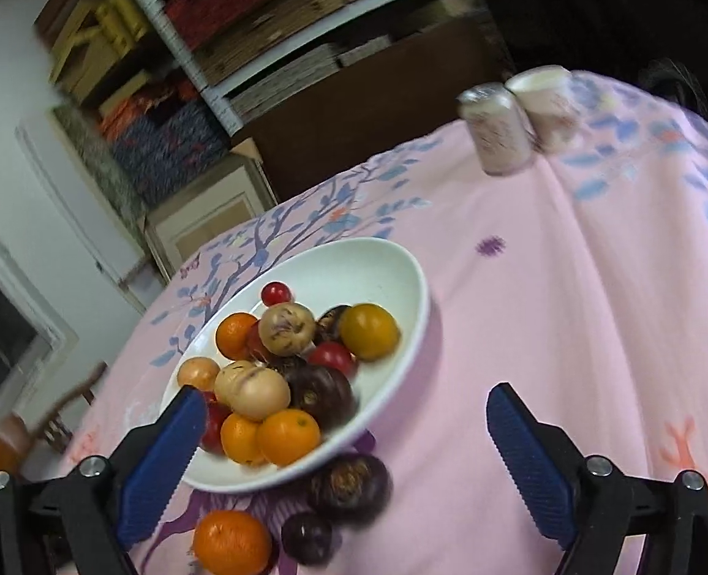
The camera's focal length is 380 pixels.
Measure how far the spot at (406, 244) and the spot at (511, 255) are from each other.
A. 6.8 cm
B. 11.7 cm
B. 11.7 cm

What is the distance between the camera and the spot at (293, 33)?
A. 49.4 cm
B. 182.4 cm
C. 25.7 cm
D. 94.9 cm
D. 94.9 cm

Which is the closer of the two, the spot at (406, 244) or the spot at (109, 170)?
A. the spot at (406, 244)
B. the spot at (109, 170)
A. the spot at (406, 244)

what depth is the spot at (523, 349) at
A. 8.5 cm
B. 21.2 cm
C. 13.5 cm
B. 21.2 cm

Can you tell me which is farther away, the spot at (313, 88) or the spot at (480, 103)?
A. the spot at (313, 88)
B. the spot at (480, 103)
A. the spot at (313, 88)

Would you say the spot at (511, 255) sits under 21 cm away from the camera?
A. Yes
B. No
B. No

